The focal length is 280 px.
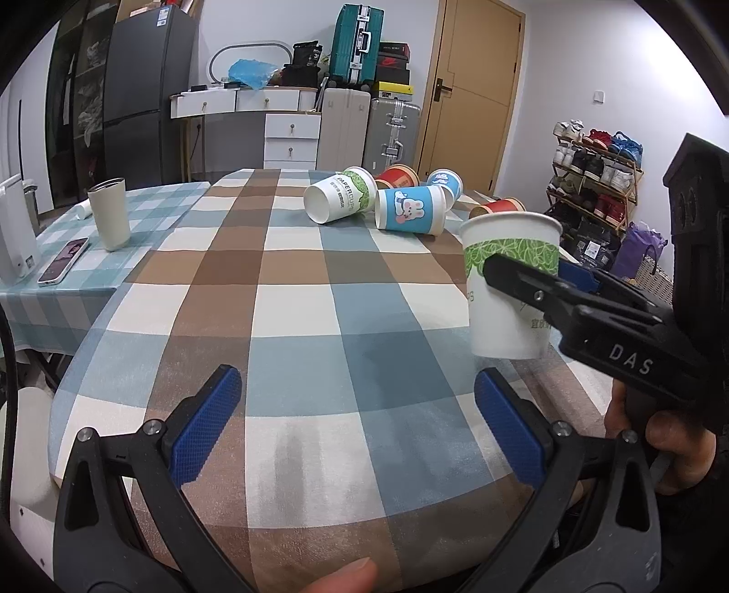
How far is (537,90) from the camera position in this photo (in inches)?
68.60

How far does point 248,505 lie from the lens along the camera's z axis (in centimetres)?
9.6

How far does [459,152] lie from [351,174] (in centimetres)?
241.2

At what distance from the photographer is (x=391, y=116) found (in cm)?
157.0

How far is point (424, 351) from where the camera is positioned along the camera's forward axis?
0.203 m

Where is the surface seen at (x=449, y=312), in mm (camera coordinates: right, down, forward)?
(84, 23, 245)

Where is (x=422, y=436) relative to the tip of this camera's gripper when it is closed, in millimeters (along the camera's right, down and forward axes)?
(38, 52, 13)

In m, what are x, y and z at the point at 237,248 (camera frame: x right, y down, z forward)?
(-0.133, -0.042, 0.289)

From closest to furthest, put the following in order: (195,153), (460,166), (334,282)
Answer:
(334,282)
(195,153)
(460,166)

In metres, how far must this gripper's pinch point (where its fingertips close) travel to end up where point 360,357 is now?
0.061

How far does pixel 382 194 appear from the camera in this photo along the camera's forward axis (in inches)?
13.66

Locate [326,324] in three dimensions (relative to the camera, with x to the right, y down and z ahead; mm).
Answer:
(-24, 29, 213)

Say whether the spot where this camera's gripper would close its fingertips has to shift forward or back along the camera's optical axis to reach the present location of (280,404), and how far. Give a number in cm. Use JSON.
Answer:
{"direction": "forward", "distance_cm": 1.9}

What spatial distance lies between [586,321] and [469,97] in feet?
8.985

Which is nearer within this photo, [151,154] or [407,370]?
[407,370]

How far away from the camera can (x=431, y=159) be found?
2300 millimetres

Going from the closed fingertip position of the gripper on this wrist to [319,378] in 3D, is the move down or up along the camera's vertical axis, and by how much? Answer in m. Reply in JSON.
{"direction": "down", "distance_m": 0.024}

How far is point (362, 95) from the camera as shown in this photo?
1.474 meters

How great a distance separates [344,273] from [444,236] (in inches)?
7.51

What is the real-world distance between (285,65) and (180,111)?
2.382 ft

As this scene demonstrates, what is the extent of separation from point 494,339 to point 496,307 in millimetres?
19

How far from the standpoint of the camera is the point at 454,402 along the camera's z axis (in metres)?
0.166

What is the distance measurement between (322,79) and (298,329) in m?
1.878

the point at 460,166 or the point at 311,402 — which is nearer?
the point at 311,402

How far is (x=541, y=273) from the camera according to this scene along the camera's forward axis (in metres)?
0.118

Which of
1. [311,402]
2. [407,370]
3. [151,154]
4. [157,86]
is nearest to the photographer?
[311,402]

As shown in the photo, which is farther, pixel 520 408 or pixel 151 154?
pixel 151 154
